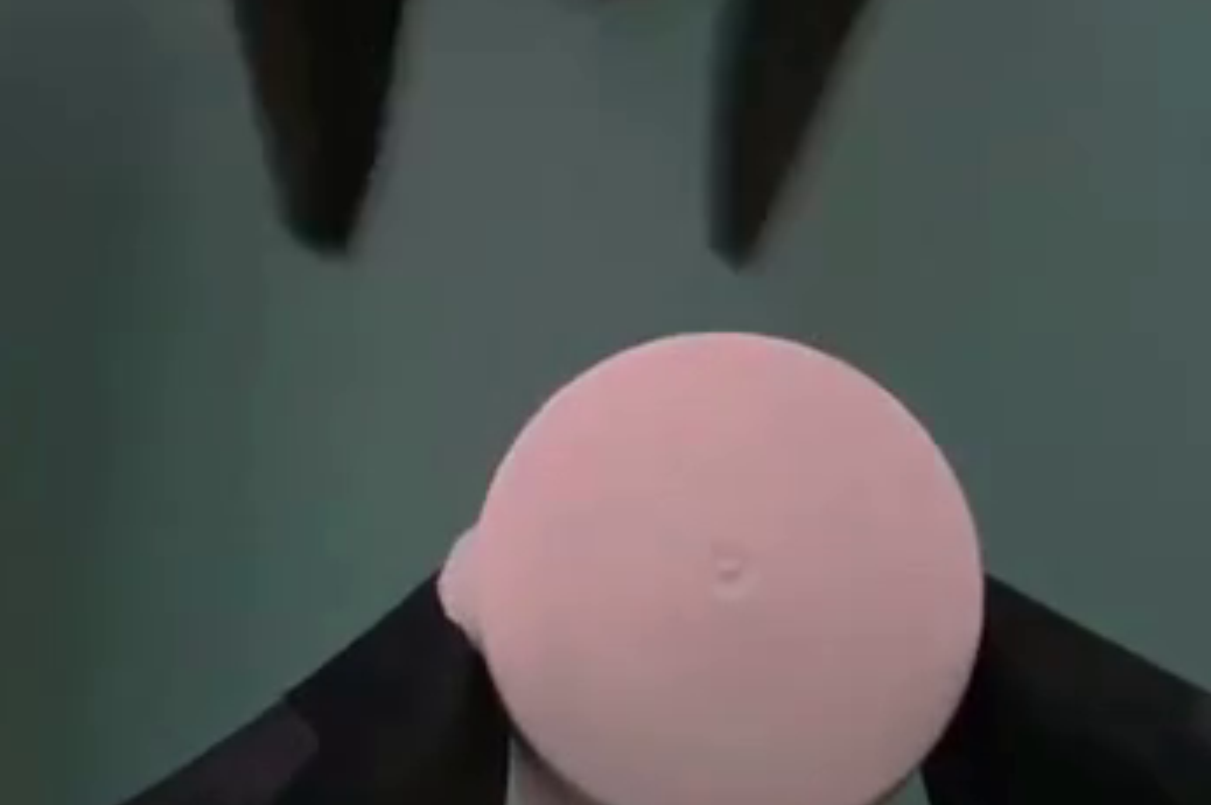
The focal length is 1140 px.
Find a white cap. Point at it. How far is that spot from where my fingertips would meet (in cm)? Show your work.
Where the fingertips would meet: at (713, 610), depth ≈ 11.0 cm
White cap: at (712, 575), depth ≈ 8.8 cm
Forward = object depth - fingertip depth = 8.8 - 11.0 = -2.2 cm
Right of the fingertips ≈ -0.2 cm
Down from the fingertips ≈ -0.6 cm
Distance = √(forward² + right² + down²) = √((-2.2)² + (-0.2)² + (-0.6)²) = 2.3 cm
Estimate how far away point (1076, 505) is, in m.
0.256
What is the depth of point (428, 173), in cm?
33.1
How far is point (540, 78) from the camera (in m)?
0.336
